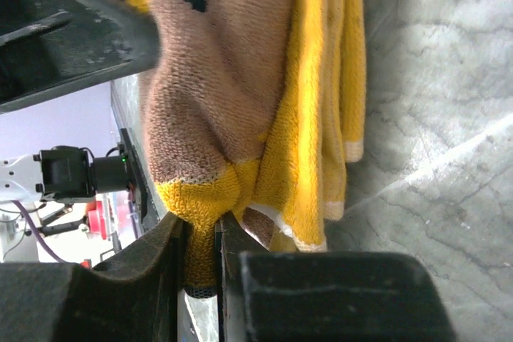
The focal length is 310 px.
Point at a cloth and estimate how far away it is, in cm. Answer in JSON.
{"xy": [254, 88], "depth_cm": 11.3}
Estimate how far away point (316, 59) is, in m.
0.091
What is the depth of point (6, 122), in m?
0.709
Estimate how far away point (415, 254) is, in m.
0.088
